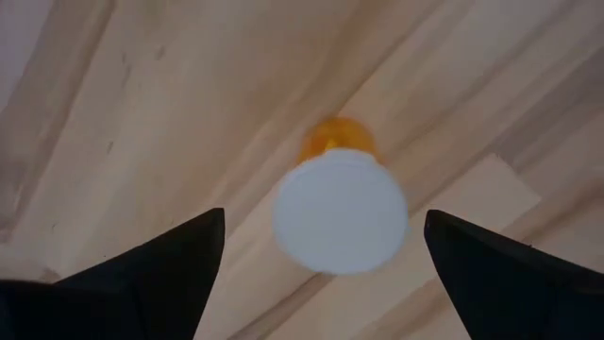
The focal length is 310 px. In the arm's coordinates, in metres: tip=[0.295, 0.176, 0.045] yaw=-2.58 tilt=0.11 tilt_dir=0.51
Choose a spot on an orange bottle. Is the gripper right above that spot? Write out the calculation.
Orange bottle: at (341, 204)
Spot straight below the gripper: (332, 226)
Gap right in the picture: about 0.002 m
Gap up in the picture: about 0.011 m
Picture right, in the arm's axes = (cos(yaw), sin(yaw)) = (cos(-2.58), sin(-2.58)) = (-0.846, -0.533)
Picture up, in the arm's axes = (-sin(yaw), cos(yaw)) = (0.533, -0.846)
Move = gap right * picture right + gap up * picture up = 0.002 * (-0.846, -0.533) + 0.011 * (0.533, -0.846) = (0.004, -0.010) m
New position = tip + move = (0.295, 0.176) + (0.004, -0.010) = (0.299, 0.166) m
Length of the move = sqrt(0.004^2 + (-0.010)^2) = 0.011 m
Lined up (within 0.02 m)? 0.011 < 0.02, so yes
